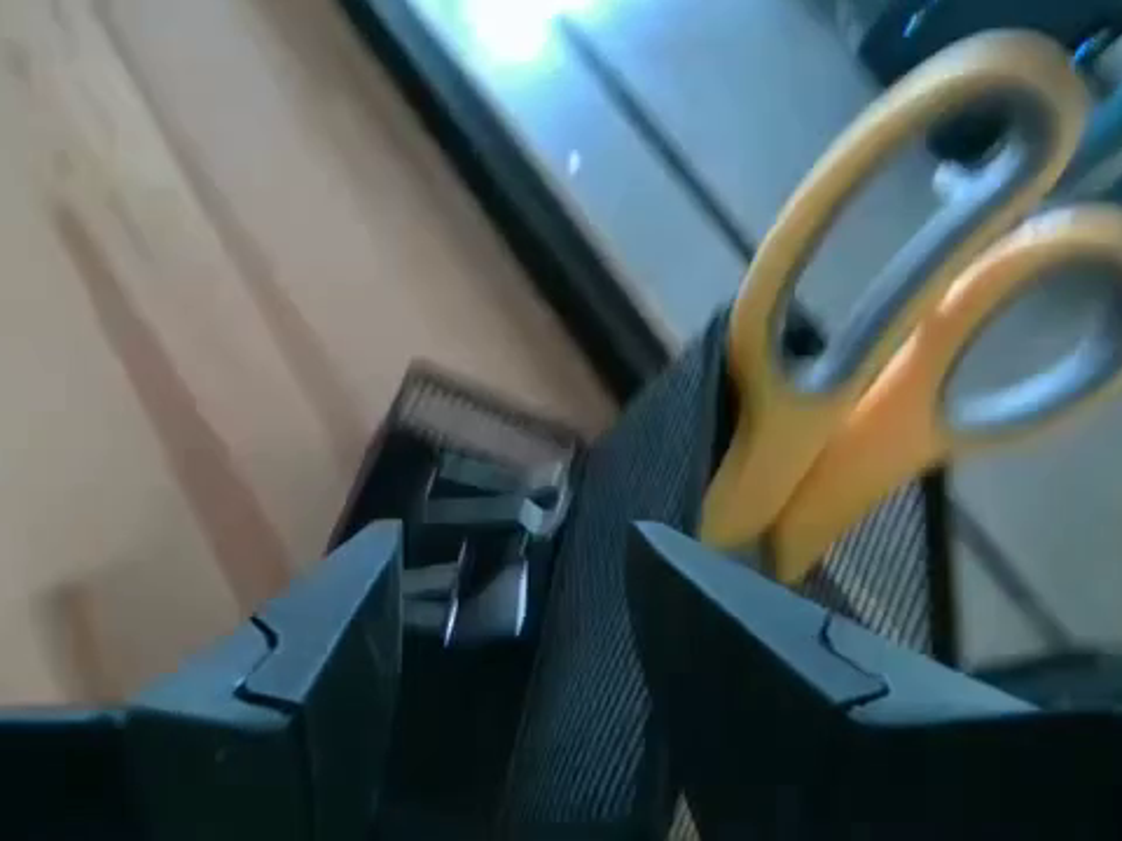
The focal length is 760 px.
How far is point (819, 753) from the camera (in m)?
0.06
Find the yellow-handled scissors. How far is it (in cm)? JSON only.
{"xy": [852, 421], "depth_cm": 13.8}
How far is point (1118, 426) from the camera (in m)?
1.84
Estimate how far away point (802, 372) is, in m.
0.14
